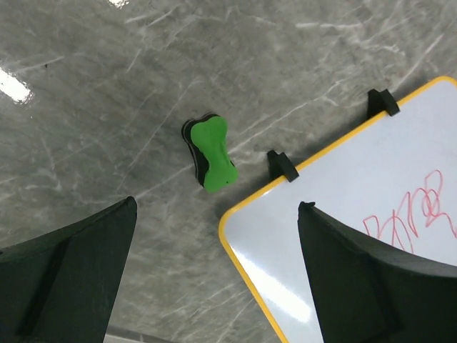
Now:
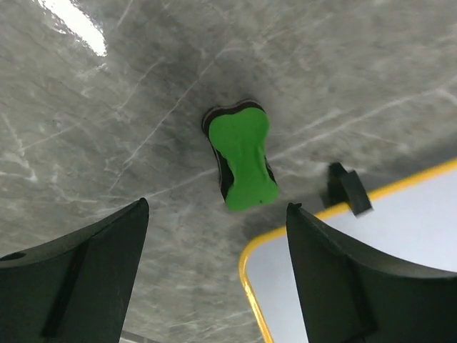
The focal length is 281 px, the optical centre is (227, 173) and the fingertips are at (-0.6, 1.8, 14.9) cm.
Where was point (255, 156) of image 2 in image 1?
[221, 149]
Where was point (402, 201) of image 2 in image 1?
[316, 168]
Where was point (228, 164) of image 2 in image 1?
[204, 156]
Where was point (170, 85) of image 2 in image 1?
[160, 107]
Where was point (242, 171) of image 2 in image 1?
[213, 160]
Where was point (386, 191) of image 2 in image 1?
[306, 164]
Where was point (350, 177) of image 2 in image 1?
[281, 157]
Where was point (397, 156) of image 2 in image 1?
[307, 141]
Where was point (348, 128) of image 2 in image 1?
[274, 126]
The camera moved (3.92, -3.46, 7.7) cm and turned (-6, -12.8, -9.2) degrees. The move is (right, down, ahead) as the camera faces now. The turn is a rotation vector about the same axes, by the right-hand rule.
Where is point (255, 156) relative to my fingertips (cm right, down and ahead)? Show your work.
In image 1: (221, 149)
Lens distortion: small
Corrected for the turn = (221, 149) rotated by (6, 12.8, 9.2) degrees = (291, 123)
Disparity in x = 291 - 255 = 36 px
Pixels from centre = 291 - 227 = 64 px
Depth = (focal length × move right - pixels from centre × move ahead) / disparity = (281 × 3.92 - 64 × 7.7) / 36 = (1101.52 - 492.8) / 36 = 608.72 / 36 = 16.9 cm
Right of the camera = (x - centre x) × depth / focal length = (255 - 227) × 16.9 / 281 = 1.7 cm
Down from the camera = (y - centre y) × depth / focal length = (156 - 173) × 16.9 / 281 = -1.0 cm
From the fingertips = (right, down, depth) - fingertips = (1.7, -1.0, 16.9) - (-0.6, 1.8, 14.9) = (2.3, -2.8, 2.0) cm
Would the fingertips close on that exact spot? no
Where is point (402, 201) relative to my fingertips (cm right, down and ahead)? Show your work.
In image 1: (316, 168)
Lens distortion: small
Corrected for the turn = (316, 168) rotated by (6, 12.8, 9.2) degrees = (394, 158)
Disparity in y = 158 - 201 = -43 px
Pixels from centre = 158 - 173 = -15 px
Depth = (focal length × move down - pixels from centre × move ahead) / disparity = (281 × (-3.46) - (-15) × 7.7) / (-43) = (-972.26 - (-115.5)) / (-43) = -856.76 / (-43) = 19.9 cm
Right of the camera ≈ 12.6 cm
Down from the camera ≈ 2.0 cm
From the fingertips = (right, down, depth) - fingertips = (12.6, 2.0, 19.9) - (-0.6, 1.8, 14.9) = (13.2, 0.2, 5.0) cm
Would the fingertips close on that exact spot? no
